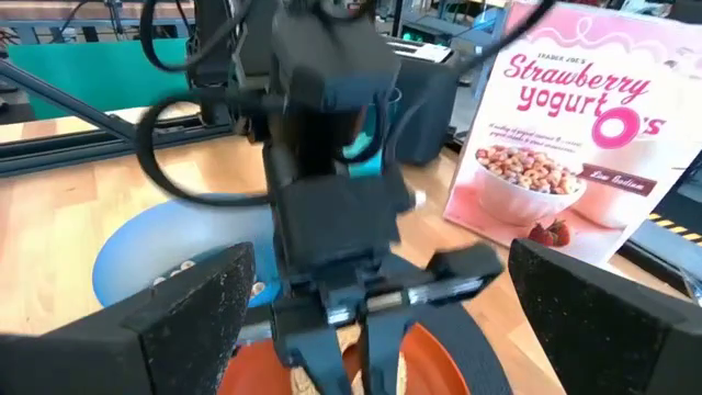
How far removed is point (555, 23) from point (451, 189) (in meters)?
0.22

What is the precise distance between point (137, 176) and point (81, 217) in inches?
4.14

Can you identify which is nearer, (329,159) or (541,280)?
(541,280)

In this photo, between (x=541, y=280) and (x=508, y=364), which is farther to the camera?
(x=508, y=364)

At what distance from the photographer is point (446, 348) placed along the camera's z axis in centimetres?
34.2

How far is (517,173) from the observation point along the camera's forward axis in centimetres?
42.8

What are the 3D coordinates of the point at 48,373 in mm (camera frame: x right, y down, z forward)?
(-36, 21, 42)

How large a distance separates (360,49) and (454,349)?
11.75 inches

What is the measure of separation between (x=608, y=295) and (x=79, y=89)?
208.4 cm

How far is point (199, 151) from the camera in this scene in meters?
0.61

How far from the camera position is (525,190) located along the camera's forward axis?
16.90 inches

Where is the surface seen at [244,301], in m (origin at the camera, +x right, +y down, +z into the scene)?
(-0.028, 0.028, 0.095)

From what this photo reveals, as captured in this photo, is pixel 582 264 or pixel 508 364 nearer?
pixel 582 264

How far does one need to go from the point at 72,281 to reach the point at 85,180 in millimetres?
212

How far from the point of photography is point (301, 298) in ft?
0.57

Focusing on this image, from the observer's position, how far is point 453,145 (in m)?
0.68

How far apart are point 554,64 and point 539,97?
0.04 meters

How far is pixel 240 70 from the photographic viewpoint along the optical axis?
249mm

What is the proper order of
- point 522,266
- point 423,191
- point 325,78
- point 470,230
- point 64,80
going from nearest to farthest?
point 522,266
point 325,78
point 470,230
point 423,191
point 64,80

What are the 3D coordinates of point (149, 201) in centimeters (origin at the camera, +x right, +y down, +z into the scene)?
(-27.9, 0.8, 49.4)

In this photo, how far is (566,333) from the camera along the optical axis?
8.4 cm

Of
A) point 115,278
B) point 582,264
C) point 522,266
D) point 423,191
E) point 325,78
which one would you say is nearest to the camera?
point 582,264

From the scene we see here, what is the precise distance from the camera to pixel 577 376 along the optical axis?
0.08 metres
